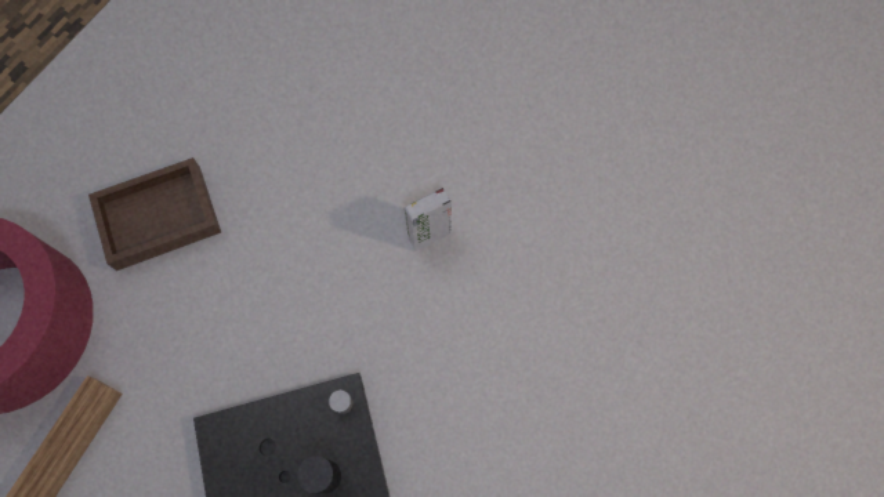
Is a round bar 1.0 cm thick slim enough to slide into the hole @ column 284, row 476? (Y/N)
N
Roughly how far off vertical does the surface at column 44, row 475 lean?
About 90 degrees
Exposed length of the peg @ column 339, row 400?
About 1.1 cm
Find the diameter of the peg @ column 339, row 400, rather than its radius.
About 1.2 cm
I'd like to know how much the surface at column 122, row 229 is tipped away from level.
About 0 degrees
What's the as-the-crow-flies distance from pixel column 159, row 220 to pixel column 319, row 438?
About 17.9 cm
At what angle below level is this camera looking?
About 71 degrees
